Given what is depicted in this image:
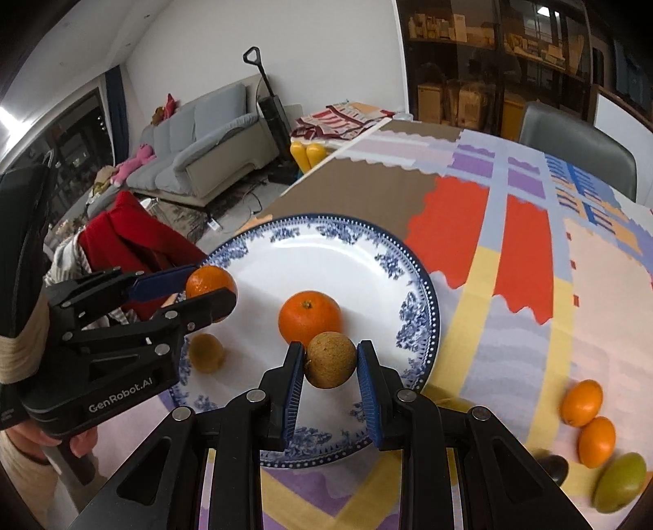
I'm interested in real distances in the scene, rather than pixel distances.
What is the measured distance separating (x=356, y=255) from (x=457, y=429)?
16.4 centimetres

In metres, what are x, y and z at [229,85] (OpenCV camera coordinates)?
(-0.850, -1.654, 1.522)

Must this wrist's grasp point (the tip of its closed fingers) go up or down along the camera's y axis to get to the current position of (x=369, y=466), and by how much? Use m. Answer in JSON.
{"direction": "down", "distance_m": 0.070}

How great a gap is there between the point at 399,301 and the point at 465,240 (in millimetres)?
100

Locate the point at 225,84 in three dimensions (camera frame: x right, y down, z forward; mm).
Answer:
(-943, -1767, 1596)

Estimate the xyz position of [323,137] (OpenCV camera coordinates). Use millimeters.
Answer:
(-33, -678, 1048)

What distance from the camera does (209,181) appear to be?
1483 millimetres

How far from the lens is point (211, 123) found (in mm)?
1697

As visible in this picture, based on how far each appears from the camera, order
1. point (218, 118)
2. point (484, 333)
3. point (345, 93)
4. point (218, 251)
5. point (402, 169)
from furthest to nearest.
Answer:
point (218, 118) > point (345, 93) > point (402, 169) > point (218, 251) > point (484, 333)

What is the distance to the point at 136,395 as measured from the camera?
0.07 metres

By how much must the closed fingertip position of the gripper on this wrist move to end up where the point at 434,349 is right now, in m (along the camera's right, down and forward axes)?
(0.062, 0.005, 0.012)

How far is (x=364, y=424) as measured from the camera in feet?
0.40

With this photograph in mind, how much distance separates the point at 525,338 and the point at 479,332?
41 millimetres

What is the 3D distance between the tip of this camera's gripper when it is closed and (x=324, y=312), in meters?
0.03

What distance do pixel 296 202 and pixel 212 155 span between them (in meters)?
1.52

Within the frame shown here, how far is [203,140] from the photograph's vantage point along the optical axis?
1293 millimetres

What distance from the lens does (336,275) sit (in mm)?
202

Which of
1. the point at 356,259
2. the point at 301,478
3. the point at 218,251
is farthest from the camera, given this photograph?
the point at 218,251

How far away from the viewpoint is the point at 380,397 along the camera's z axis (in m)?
0.08

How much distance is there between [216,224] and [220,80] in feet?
4.74

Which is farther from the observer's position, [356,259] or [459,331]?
[356,259]

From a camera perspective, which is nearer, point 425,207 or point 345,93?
point 425,207

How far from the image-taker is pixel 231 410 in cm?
6.7

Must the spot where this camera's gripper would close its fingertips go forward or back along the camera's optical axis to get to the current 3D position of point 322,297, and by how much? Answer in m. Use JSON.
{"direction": "forward", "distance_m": 0.026}

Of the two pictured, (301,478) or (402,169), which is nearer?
(301,478)

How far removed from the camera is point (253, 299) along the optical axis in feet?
0.66

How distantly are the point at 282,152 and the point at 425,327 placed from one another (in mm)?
1931
